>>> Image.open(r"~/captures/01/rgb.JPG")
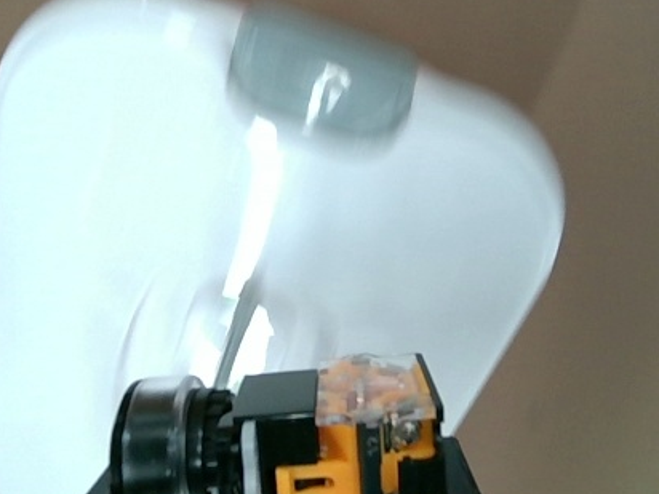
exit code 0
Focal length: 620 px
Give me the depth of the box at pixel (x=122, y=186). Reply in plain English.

The camera is 25.1 cm from the box at pixel (x=122, y=186).

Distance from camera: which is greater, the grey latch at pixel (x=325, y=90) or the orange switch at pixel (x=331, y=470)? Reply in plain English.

Looks like the grey latch.

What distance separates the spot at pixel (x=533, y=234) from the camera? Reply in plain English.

The camera is 25.6 cm from the spot at pixel (x=533, y=234).

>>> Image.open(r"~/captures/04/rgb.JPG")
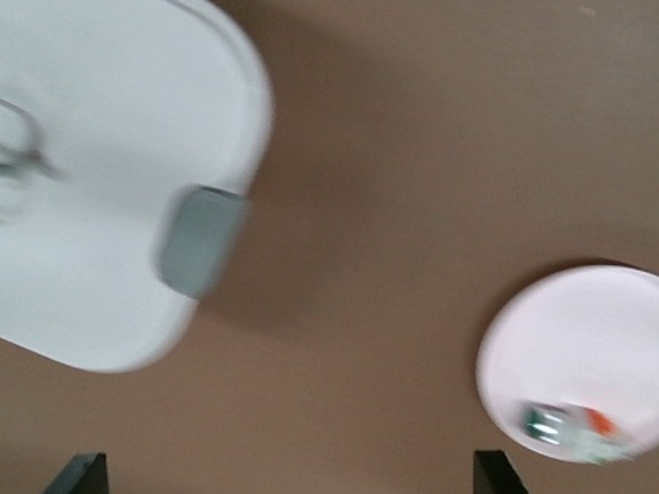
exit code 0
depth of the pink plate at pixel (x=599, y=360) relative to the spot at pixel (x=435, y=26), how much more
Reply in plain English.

Just about 7.8 cm.

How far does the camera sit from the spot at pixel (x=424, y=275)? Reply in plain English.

Roughly 51.6 cm from the viewpoint.

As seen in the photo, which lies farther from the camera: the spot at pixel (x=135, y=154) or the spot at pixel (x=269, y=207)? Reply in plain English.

The spot at pixel (x=269, y=207).

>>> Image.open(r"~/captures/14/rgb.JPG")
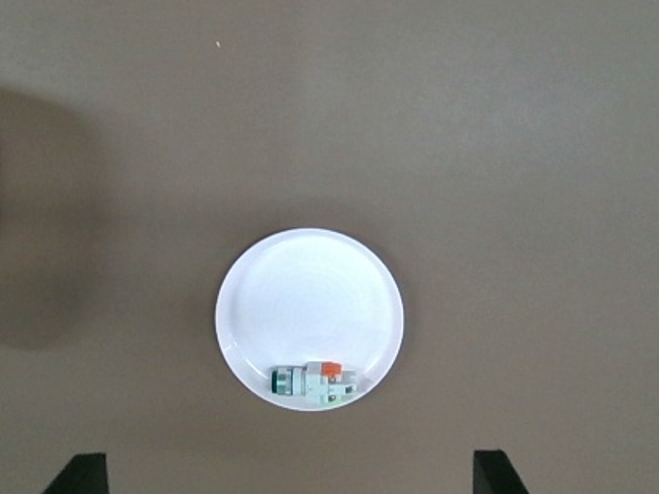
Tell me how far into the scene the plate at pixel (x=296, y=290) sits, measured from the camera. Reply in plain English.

The camera is 62.0 cm from the plate at pixel (x=296, y=290).

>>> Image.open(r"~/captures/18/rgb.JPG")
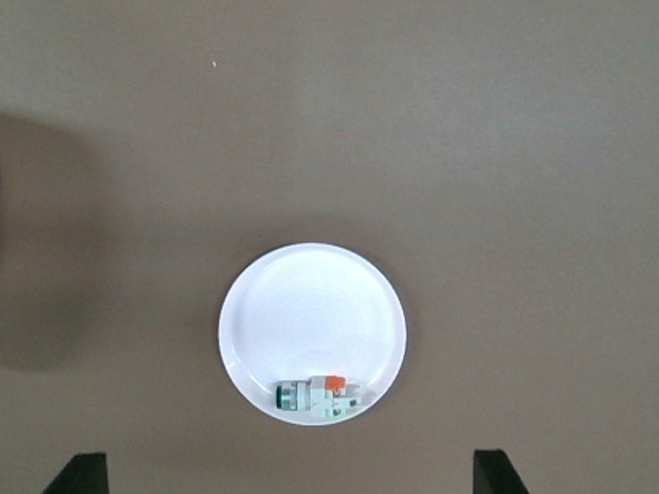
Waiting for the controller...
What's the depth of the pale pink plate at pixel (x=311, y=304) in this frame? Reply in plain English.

Estimated at 62.3 cm.

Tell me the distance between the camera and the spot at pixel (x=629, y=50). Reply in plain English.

Its depth is about 58.2 cm.

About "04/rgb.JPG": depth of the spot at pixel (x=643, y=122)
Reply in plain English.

Close to 46.1 cm.

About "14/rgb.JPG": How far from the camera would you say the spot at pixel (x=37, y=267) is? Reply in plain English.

Its depth is about 63.2 cm.

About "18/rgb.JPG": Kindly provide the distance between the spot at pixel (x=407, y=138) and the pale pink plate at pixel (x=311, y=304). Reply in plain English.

That's roughly 19.0 cm.

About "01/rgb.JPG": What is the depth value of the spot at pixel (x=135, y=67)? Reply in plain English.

Maybe 22.5 cm.

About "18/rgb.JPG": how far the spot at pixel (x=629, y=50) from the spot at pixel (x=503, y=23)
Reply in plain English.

Looks like 12.3 cm.

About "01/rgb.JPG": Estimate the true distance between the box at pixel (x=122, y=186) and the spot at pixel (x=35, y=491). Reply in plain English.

Roughly 20.9 cm.

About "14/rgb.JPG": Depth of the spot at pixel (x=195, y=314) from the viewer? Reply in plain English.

Its depth is about 63.3 cm.

